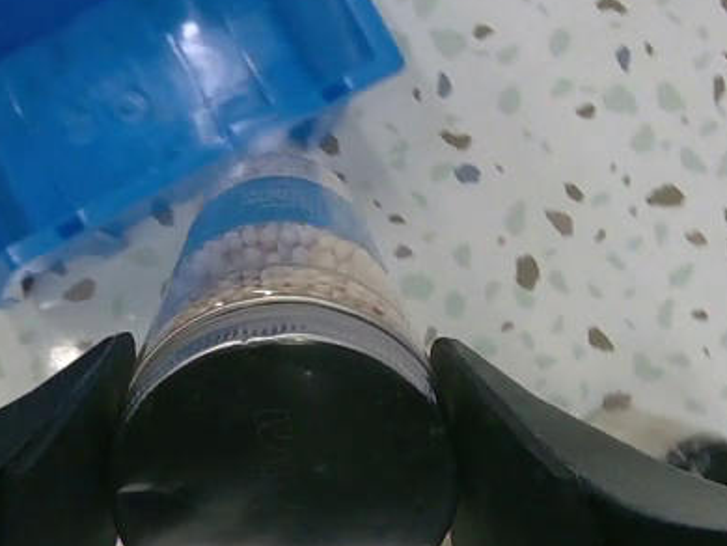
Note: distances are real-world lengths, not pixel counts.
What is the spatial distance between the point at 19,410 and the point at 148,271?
34.0 cm

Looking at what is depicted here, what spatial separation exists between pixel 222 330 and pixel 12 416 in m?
0.035

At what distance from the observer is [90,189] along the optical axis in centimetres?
42.4

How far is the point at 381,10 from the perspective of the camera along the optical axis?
0.457 m

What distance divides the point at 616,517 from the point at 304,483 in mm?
64

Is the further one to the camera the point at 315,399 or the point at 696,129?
the point at 696,129

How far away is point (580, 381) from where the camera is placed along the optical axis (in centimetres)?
46.8

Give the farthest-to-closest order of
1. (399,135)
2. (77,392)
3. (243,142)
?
(399,135), (243,142), (77,392)

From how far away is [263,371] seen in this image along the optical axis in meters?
0.114

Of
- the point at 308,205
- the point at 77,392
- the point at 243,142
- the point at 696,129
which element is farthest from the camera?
the point at 696,129

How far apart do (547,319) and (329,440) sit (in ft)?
1.207

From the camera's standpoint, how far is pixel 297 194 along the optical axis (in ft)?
0.637

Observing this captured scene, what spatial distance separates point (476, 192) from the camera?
462 mm

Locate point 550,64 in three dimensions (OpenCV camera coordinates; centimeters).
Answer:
(11.7, -13.1, 47.2)

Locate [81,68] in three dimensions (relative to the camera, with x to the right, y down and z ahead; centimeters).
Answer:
(-17.0, -12.3, 42.5)

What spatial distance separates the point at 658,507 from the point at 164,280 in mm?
393

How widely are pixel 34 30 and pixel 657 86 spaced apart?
38.6cm

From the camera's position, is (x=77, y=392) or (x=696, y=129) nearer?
(x=77, y=392)

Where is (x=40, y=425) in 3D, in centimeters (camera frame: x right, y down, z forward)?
(-4.3, 2.1, 9.4)

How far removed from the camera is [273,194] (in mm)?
193

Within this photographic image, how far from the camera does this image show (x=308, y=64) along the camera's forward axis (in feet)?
1.440

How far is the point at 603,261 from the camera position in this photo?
0.473 meters

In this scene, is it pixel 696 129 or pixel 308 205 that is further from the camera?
pixel 696 129
